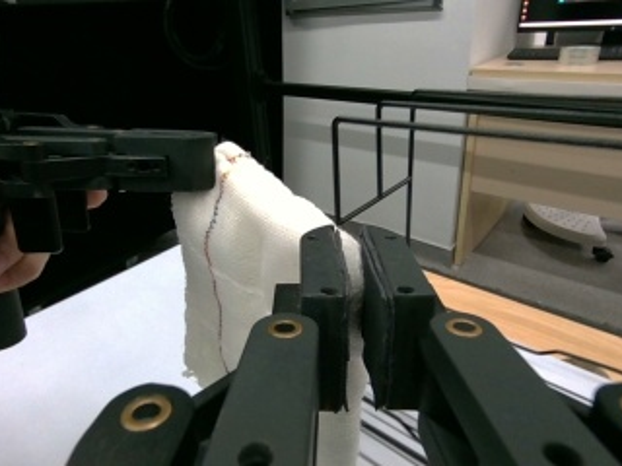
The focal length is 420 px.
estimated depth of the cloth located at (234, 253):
0.17 metres.
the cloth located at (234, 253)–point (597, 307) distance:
1.60 metres.
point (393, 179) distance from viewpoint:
1.69 metres.
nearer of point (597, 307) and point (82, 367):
Point (82, 367).
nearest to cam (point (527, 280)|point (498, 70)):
Point (498, 70).
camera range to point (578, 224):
1.69 metres.
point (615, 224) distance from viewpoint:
1.87 metres.
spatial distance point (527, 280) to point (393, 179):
0.63 metres.
